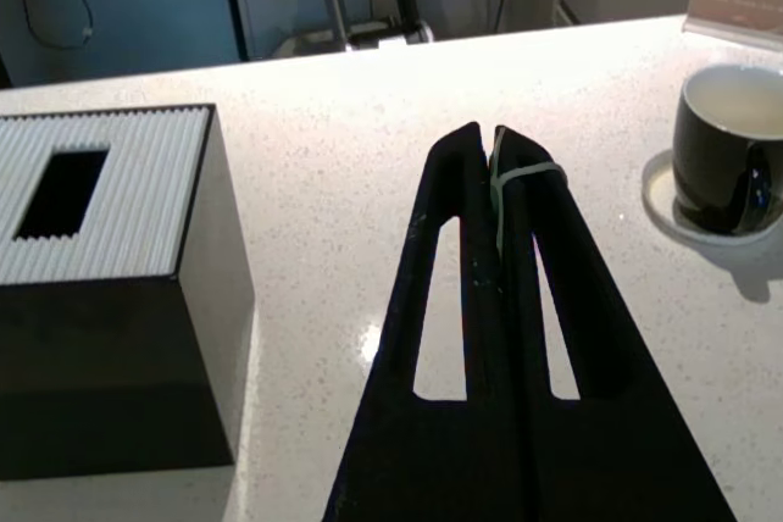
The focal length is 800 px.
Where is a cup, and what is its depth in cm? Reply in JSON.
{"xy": [745, 146], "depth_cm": 49.7}
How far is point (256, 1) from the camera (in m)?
1.951
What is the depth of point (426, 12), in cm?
206.7
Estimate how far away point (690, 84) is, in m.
0.544
